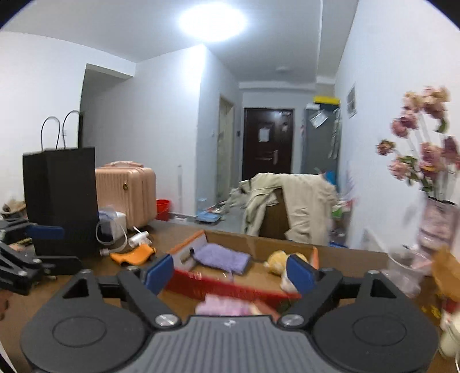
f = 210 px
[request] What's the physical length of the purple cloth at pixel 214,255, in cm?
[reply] 14.5 cm
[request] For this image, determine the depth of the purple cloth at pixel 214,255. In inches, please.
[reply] 21.5 in
